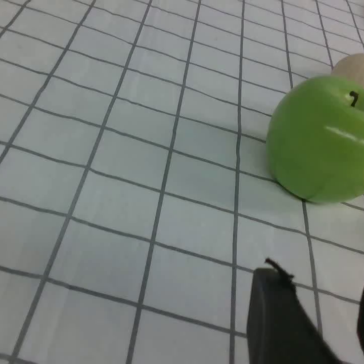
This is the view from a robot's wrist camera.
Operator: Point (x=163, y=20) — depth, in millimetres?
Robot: The z-distance from the camera to point (x=163, y=20) is 427 millimetres.
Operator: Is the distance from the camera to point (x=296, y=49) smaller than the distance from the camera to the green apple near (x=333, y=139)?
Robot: No.
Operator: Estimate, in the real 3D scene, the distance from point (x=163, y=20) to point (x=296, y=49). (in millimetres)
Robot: The vector from point (x=163, y=20) to point (x=296, y=49) has a length of 142 millimetres.
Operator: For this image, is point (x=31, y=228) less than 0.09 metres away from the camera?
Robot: No.
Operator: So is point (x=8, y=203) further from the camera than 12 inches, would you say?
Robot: No.
